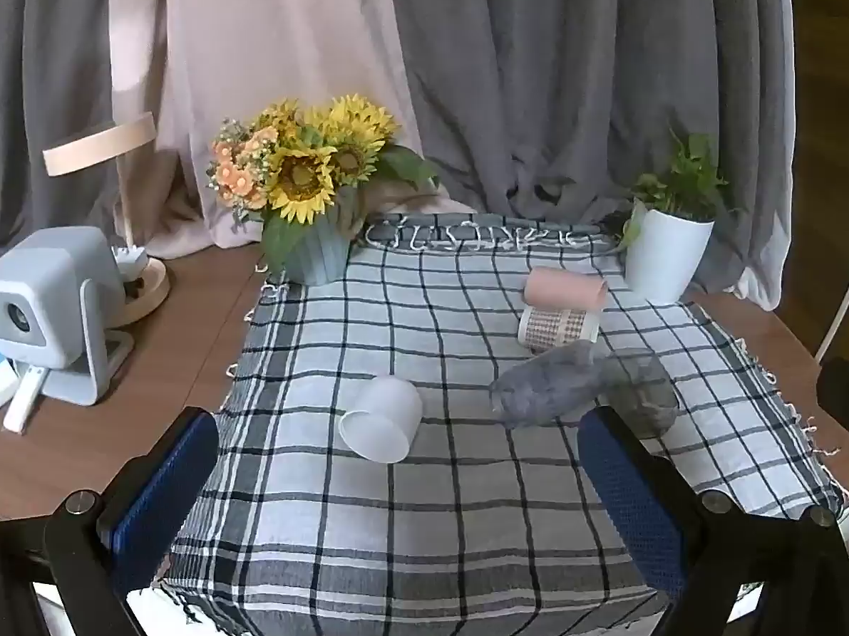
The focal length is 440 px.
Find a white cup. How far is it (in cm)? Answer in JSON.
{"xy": [381, 424], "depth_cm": 36.7}
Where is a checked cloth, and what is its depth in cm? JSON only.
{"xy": [487, 539], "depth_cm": 31.9}
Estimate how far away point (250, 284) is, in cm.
66.9
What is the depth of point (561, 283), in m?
0.562
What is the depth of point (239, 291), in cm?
65.2
